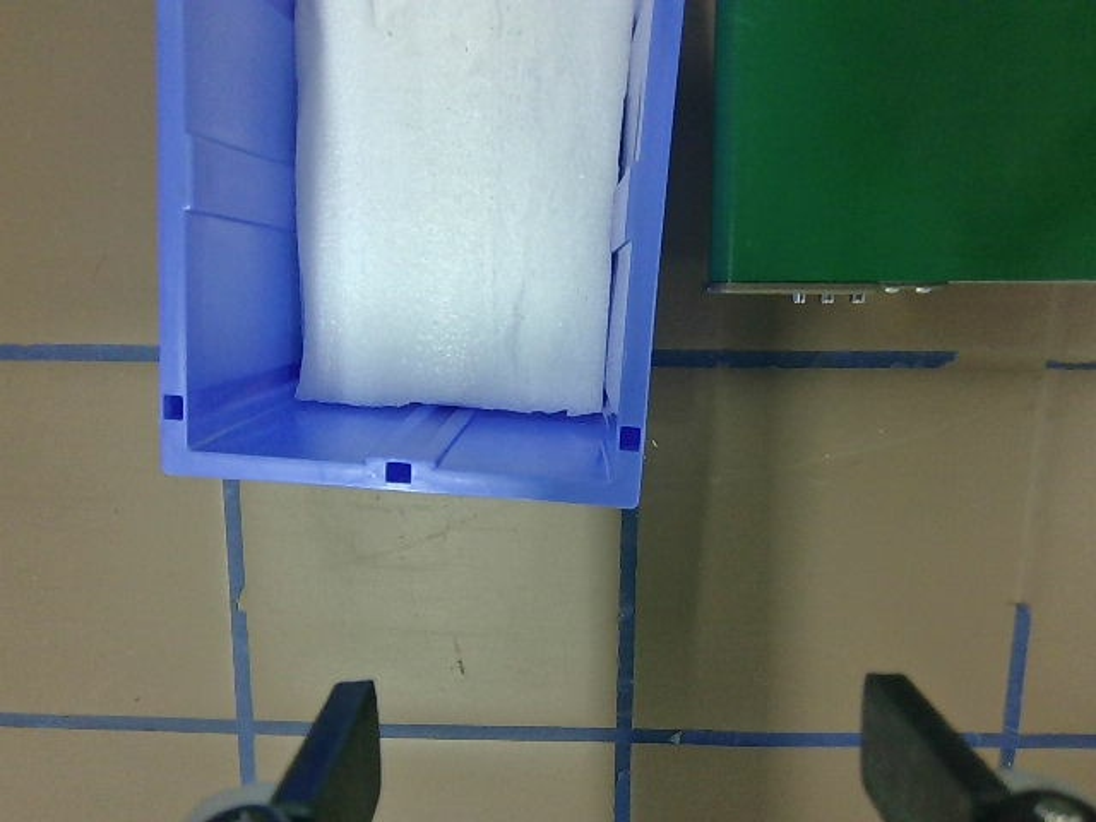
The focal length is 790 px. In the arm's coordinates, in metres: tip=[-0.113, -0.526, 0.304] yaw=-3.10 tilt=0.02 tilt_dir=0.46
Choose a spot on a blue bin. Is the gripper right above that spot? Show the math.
Blue bin: at (233, 423)
Going straight down, the gripper lands at: (593, 502)
Gap right in the picture ≈ -0.163 m
Gap up in the picture ≈ 0.032 m
Picture right, in the arm's axes = (cos(yaw), sin(yaw)) = (cos(-3.10), sin(-3.10)) = (-0.999, -0.042)
Picture up, in the arm's axes = (-sin(yaw), cos(yaw)) = (0.042, -0.999)
Move = gap right × picture right + gap up × picture up = -0.163 × (-0.999, -0.042) + 0.032 × (0.042, -0.999) = (0.164, -0.025) m
Goal = tip + move = (-0.113, -0.526) + (0.164, -0.025) = (0.051, -0.551) m
Length of the move = √(0.164² + (-0.025)²) = 0.166 m
Lined up (within 0.02 m)? 0.166 ≥ 0.02, so no
